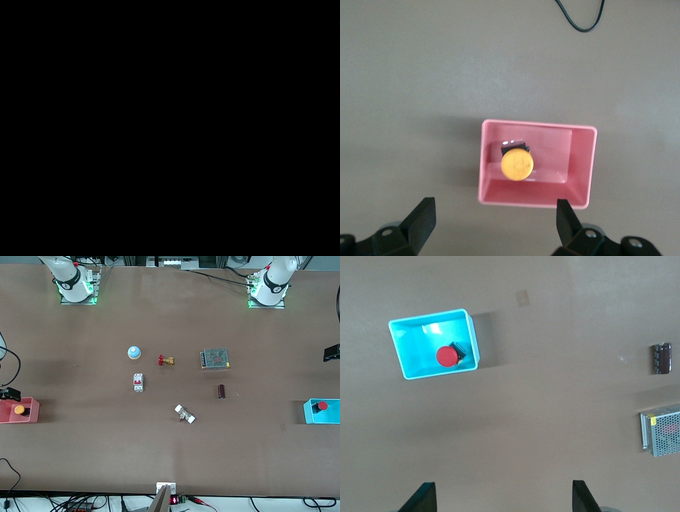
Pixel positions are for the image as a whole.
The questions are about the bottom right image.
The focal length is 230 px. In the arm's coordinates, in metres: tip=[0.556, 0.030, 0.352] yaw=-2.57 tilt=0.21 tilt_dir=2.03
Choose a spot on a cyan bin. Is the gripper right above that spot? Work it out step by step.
Cyan bin: pixel (432, 314)
Where the gripper would land: (519, 378)
Error right in the image ≈ -0.148 m
Error up in the image ≈ 0.133 m
Image right, in the arm's axes = (cos(yaw), sin(yaw)) = (cos(-2.57), sin(-2.57)) = (-0.841, -0.541)
Image up, in the arm's axes = (-sin(yaw), cos(yaw)) = (0.541, -0.841)
Move = error right * image right + error up * image up = -0.148 * (-0.841, -0.541) + 0.133 * (0.541, -0.841) = (0.196, -0.032) m
Target = tip + move = (0.556, 0.030) + (0.196, -0.032) = (0.752, -0.002) m
Distance to move = sqrt(0.196^2 + (-0.032)^2) = 0.199 m
Lined up (within 0.02 m)? 0.199 >= 0.02, so no
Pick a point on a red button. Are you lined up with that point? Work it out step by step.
Red button: pixel (445, 356)
Where the gripper would land: (519, 378)
Error right in the image ≈ -0.129 m
Error up in the image ≈ 0.060 m
Image right, in the arm's axes = (cos(yaw), sin(yaw)) = (cos(-2.57), sin(-2.57)) = (-0.841, -0.541)
Image up, in the arm's axes = (-sin(yaw), cos(yaw)) = (0.541, -0.841)
Move = error right * image right + error up * image up = -0.129 * (-0.841, -0.541) + 0.060 * (0.541, -0.841) = (0.141, 0.019) m
Target = tip + move = (0.556, 0.030) + (0.141, 0.019) = (0.697, 0.049) m
Distance to move = sqrt(0.141^2 + 0.019^2) = 0.142 m
Lined up (within 0.02 m)? 0.142 >= 0.02, so no
